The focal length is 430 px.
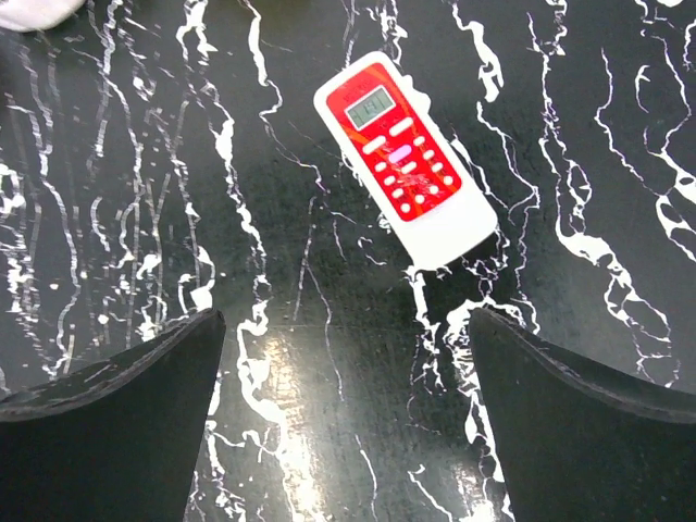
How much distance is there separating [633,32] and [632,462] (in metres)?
0.276

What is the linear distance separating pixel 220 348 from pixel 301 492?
175 mm

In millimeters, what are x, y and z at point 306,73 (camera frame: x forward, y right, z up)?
(284, -31, 129)

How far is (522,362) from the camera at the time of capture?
10.3 centimetres

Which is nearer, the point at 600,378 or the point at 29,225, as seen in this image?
the point at 600,378

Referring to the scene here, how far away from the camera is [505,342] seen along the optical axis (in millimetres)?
115

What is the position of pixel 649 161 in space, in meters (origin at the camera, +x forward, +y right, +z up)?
(0.242, 0.171, 0.060)

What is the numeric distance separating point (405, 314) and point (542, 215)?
0.101 meters

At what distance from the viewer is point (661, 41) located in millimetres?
244

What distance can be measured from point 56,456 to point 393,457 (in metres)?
0.229

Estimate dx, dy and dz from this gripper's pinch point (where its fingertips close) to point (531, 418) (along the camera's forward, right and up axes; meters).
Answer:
(-0.050, 0.044, -0.016)

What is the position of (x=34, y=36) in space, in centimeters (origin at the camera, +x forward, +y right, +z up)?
(32.6, -24.6, 17.7)

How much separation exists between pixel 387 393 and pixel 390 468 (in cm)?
4.6

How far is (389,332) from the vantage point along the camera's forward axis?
0.267 metres

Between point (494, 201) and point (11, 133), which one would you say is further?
point (11, 133)

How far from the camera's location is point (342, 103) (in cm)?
26.9

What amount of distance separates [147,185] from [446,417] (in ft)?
0.842

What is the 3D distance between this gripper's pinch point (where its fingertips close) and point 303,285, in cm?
13.2

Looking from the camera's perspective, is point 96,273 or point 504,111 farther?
point 96,273

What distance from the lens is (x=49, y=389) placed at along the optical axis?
8.1 cm

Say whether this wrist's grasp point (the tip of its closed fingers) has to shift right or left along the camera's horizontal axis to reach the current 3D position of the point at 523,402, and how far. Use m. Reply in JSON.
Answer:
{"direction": "right", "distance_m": 0.044}

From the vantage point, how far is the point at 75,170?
31.4 centimetres

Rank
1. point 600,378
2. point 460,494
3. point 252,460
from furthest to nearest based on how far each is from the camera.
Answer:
point 252,460
point 460,494
point 600,378

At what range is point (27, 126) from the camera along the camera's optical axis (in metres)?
0.324

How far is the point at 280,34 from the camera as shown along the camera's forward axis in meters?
0.288

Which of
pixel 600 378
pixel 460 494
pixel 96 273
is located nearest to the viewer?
pixel 600 378

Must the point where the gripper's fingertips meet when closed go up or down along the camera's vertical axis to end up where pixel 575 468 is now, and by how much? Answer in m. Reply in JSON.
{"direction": "down", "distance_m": 0.019}
